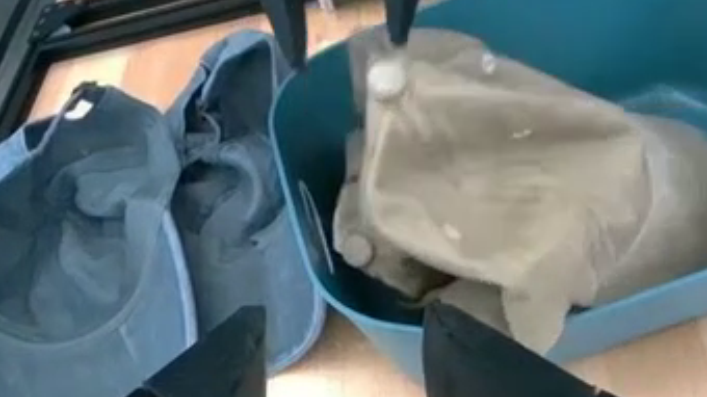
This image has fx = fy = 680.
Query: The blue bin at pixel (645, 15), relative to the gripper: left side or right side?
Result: right
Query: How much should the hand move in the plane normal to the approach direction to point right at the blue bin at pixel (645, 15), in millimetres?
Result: right 206 mm, up 36 mm
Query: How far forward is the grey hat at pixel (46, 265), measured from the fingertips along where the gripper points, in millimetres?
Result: 374 mm
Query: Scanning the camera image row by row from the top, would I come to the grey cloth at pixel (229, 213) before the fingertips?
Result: yes
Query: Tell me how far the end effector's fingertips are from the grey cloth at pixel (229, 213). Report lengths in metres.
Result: 0.383 m
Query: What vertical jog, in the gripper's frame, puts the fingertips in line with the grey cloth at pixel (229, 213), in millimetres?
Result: down 105 mm
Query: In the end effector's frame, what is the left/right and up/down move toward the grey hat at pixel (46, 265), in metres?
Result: left 0.190 m, down 0.150 m
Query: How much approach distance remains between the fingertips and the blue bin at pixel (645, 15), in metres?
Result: 0.321 m
